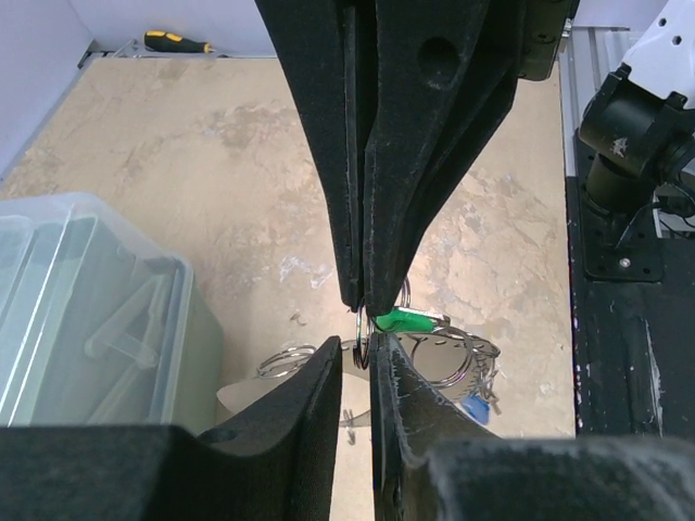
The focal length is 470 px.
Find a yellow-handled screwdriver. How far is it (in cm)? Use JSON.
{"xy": [164, 42], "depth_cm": 73.8}
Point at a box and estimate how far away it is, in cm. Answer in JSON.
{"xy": [71, 335], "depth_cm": 25.9}
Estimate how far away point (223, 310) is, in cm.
47.2
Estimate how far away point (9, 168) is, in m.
0.637
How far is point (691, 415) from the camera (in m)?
0.372
